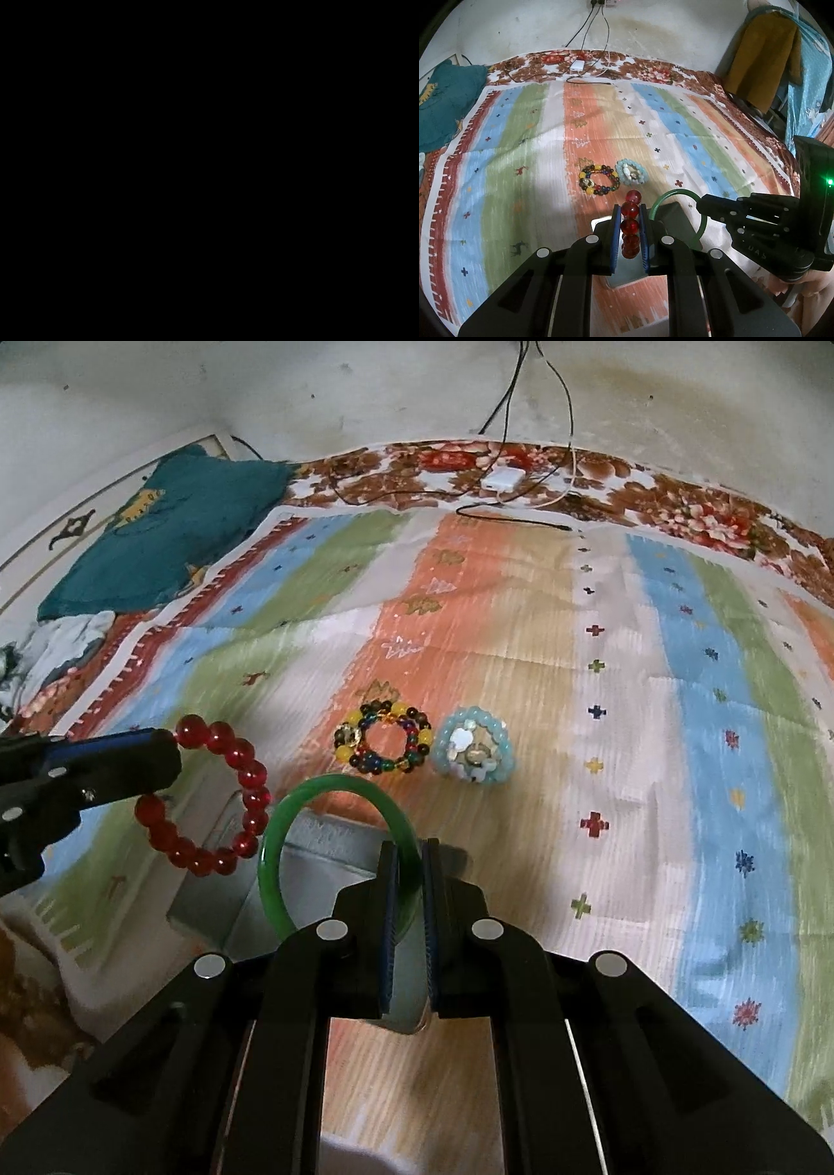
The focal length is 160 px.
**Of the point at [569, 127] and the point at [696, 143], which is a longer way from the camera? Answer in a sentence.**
Out of the point at [569, 127] and the point at [696, 143], the one further from the camera is the point at [696, 143].

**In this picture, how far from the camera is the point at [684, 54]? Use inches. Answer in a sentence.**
The range from the camera to the point at [684, 54] is 36.7in.

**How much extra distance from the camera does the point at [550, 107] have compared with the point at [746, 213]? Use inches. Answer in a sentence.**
The point at [550, 107] is more remote from the camera than the point at [746, 213] by 11.9in.

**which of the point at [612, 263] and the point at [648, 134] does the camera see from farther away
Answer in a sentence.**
Out of the point at [612, 263] and the point at [648, 134], the one further from the camera is the point at [648, 134].

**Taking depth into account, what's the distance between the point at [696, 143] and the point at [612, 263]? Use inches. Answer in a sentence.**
In the real scene, the point at [696, 143] and the point at [612, 263] are separated by 19.5in, point to point.

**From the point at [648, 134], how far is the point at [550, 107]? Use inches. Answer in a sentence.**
From the point at [648, 134] to the point at [550, 107] it is 12.6in.

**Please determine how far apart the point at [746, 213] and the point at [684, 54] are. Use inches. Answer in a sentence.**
A straight line from the point at [746, 213] to the point at [684, 54] would be 50.5in long.

